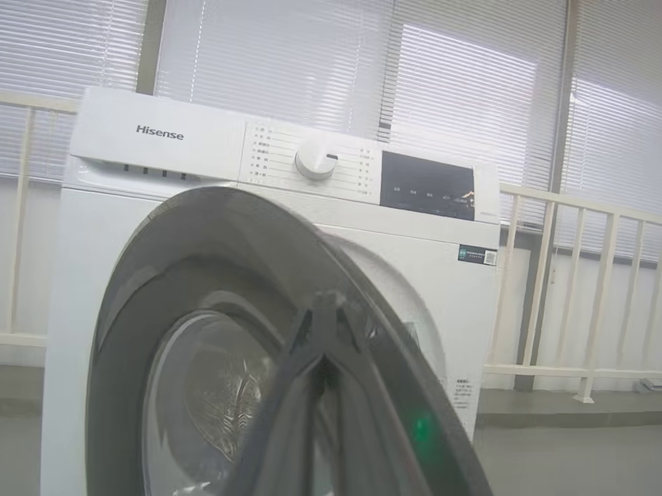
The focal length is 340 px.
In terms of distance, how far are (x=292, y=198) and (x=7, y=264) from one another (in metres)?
1.144

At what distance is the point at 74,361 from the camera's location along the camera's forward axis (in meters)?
0.393

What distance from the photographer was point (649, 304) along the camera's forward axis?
4.486ft

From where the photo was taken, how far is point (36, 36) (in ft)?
3.347

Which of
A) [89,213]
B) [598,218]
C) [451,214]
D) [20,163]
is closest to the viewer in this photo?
[89,213]

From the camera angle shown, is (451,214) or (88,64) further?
(88,64)

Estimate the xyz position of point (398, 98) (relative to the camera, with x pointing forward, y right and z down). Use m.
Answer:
(1.275, 0.259, -0.572)

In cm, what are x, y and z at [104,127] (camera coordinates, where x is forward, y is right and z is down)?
(38.7, -26.3, -14.0)

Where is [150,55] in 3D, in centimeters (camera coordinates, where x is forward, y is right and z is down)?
(109.6, -59.9, -64.1)

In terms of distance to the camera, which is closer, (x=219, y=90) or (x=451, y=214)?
(x=451, y=214)

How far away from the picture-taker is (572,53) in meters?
1.376

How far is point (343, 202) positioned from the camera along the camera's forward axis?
0.443 meters

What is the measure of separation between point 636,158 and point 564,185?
411mm

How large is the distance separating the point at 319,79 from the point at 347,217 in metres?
0.969

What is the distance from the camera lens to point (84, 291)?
38.7cm

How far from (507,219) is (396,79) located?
67.0 cm

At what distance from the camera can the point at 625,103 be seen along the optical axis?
142.1 cm

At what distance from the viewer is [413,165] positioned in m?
0.467

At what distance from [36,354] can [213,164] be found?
3.954 ft

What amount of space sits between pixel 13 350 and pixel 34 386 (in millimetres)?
139

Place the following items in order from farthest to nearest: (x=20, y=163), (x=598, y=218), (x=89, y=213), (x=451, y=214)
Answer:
(x=598, y=218) → (x=20, y=163) → (x=451, y=214) → (x=89, y=213)

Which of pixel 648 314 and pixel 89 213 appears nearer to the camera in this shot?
pixel 89 213

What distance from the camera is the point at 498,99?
1.343m
